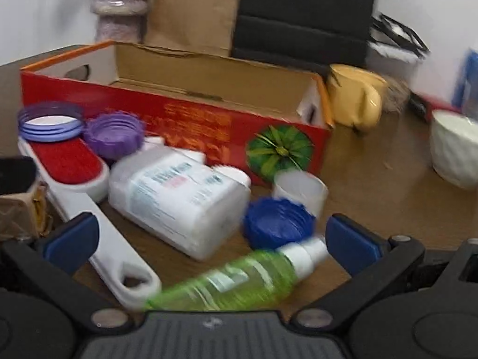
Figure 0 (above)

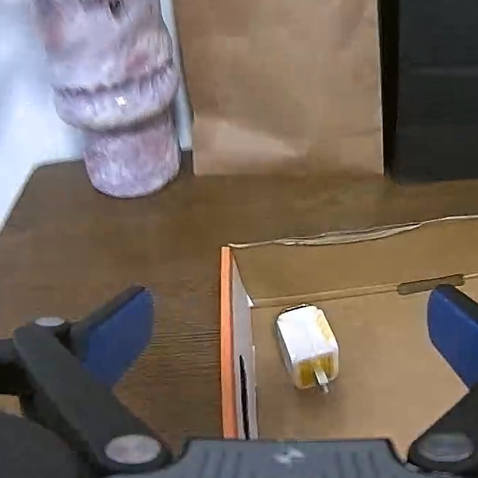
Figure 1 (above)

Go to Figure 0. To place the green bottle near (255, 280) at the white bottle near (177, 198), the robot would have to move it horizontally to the left in the image.
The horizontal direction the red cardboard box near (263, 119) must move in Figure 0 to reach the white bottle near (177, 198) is left.
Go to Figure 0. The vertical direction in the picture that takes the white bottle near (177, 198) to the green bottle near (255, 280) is down.
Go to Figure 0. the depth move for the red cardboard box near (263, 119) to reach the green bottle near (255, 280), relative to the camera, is closer
